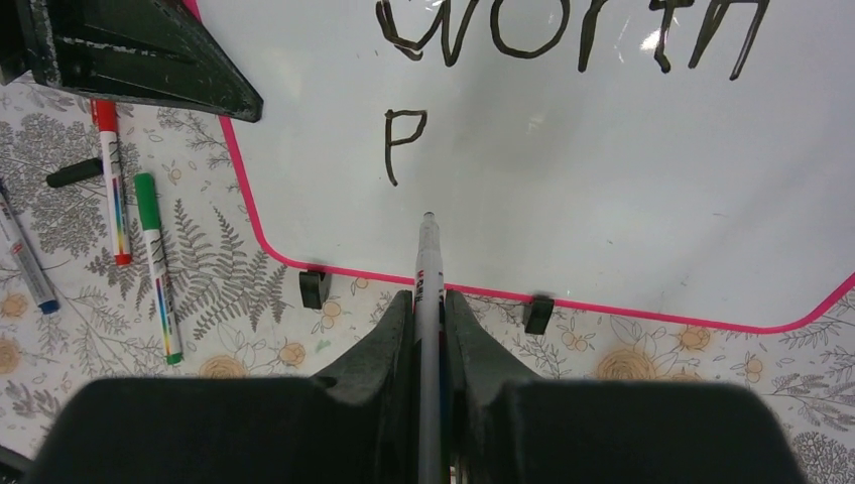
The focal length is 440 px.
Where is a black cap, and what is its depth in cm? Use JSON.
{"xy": [73, 173], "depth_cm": 32.0}
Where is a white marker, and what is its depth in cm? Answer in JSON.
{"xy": [430, 264], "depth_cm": 15.3}
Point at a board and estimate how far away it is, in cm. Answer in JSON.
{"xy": [626, 191], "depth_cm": 22.0}
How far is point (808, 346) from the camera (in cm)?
29.6
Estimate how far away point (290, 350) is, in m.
0.32
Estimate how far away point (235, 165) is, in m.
0.25
